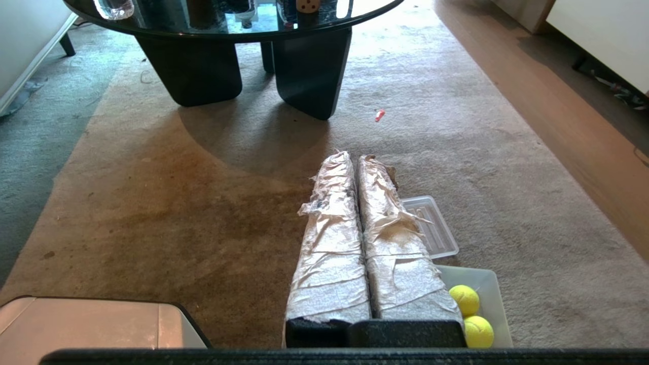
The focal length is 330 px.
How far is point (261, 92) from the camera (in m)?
1.254
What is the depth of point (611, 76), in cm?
134.1
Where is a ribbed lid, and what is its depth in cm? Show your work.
Location: (431, 228)
Edges: (416, 196), (447, 256)
Size in the image = sqrt((447 - 416)^2 + (256 - 196)^2) = 68 px
True size ≈ 18.7 cm
Distance = focal length * true size / size in the image = 330 * 18.7 / 68 = 90.8 cm
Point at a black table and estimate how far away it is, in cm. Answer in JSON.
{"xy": [253, 27], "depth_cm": 64.9}
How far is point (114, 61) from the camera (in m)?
1.382
